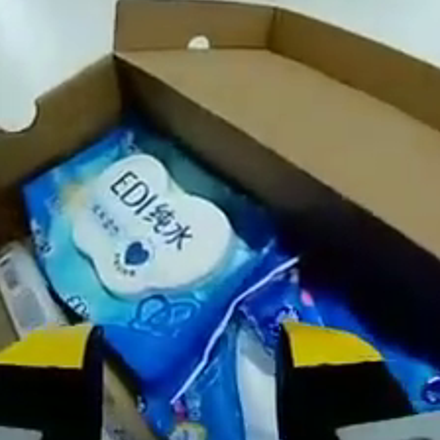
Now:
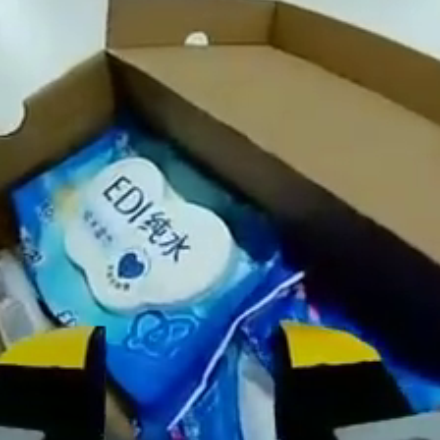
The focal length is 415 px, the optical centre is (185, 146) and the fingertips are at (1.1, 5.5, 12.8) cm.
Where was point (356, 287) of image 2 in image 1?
[350, 275]
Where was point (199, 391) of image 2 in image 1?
[200, 367]
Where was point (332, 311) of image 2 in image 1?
[325, 294]
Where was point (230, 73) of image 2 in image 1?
[231, 76]
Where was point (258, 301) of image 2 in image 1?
[254, 283]
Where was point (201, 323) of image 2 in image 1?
[202, 305]
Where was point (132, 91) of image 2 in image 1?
[138, 92]
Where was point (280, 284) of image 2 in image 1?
[276, 268]
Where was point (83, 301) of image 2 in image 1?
[91, 287]
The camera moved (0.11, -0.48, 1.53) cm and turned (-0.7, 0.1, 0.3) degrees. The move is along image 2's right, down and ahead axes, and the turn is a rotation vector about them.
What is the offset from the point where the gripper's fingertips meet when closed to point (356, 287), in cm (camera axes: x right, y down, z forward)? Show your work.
Same point in image 1: (350, 275)
Lens distortion: too large to triangulate
Depth by eye ≈ 14.3 cm
Right of the camera ≈ 6.5 cm
Down from the camera ≈ 5.4 cm
From the fingertips = (right, down, depth) − fingertips = (6.5, 5.4, 14.3) − (1.1, 5.5, 12.8) = (5.4, -0.1, 1.5) cm
Is that point where the fingertips would close? no
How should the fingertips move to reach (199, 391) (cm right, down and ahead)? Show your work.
Same point in image 1: (200, 367)
Lens distortion: too large to triangulate
Depth by eye ≈ 13.9 cm
Right of the camera ≈ 0.5 cm
Down from the camera ≈ 9.4 cm
From the fingertips = (right, down, depth) − fingertips = (0.5, 9.4, 13.9) − (1.1, 5.5, 12.8) = (-0.6, 3.9, 1.1) cm
Is that point where the fingertips would close? no
